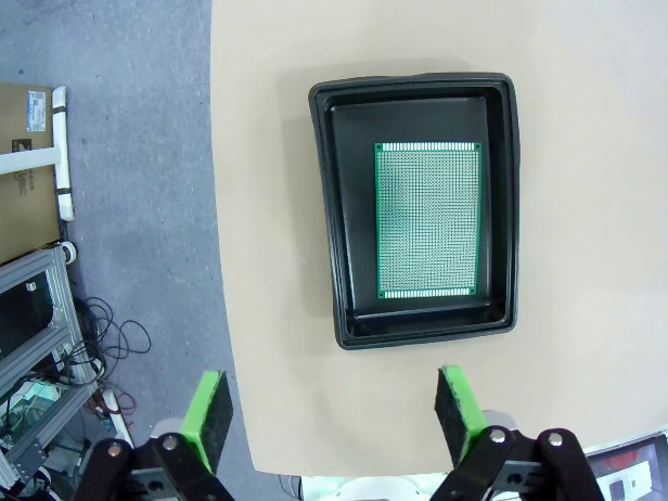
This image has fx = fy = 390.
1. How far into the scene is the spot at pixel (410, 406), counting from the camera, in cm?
About 33.6 cm.
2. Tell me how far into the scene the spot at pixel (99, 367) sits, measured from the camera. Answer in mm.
Maybe 1340 mm.
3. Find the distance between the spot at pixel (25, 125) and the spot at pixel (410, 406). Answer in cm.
It comes to 140.6 cm.
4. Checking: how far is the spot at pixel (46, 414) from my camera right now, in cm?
The camera is 101.5 cm from the spot at pixel (46, 414).
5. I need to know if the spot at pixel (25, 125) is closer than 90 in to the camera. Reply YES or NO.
YES.
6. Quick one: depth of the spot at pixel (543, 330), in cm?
30.9 cm from the camera.
